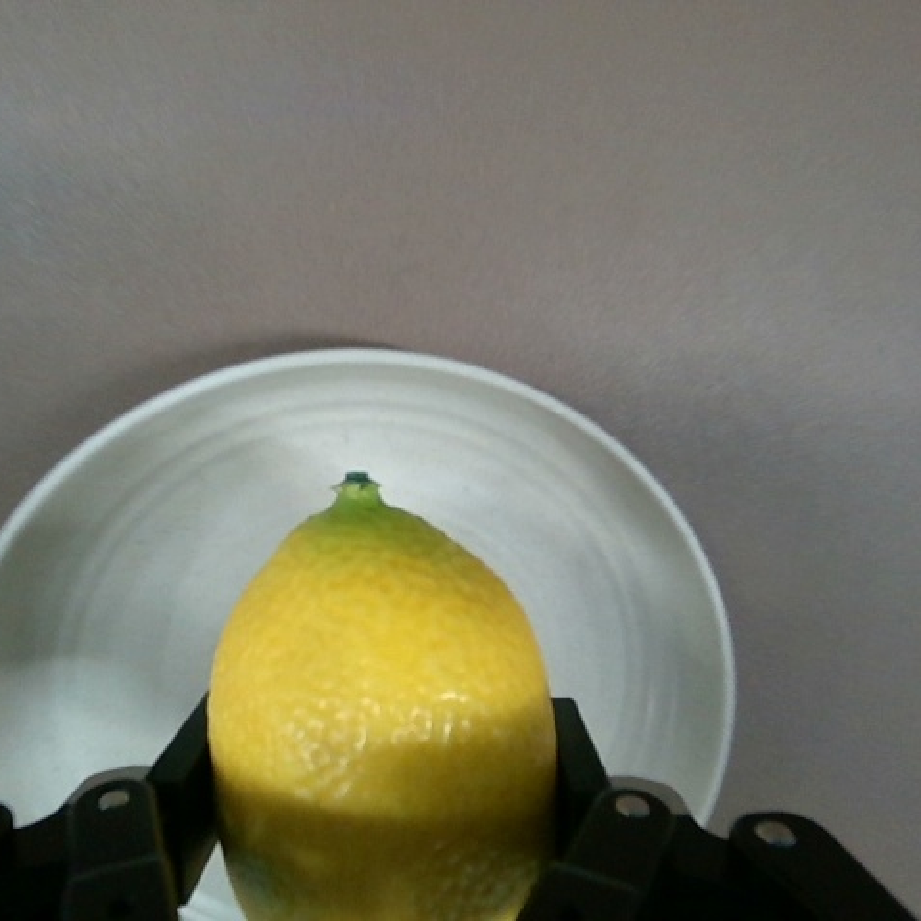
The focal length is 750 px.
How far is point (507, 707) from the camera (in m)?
0.123
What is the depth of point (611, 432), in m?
0.204
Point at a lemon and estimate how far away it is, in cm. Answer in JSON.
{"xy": [382, 730], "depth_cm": 11.3}
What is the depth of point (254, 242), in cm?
18.3
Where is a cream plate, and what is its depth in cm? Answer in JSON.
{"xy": [106, 586], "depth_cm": 18.6}
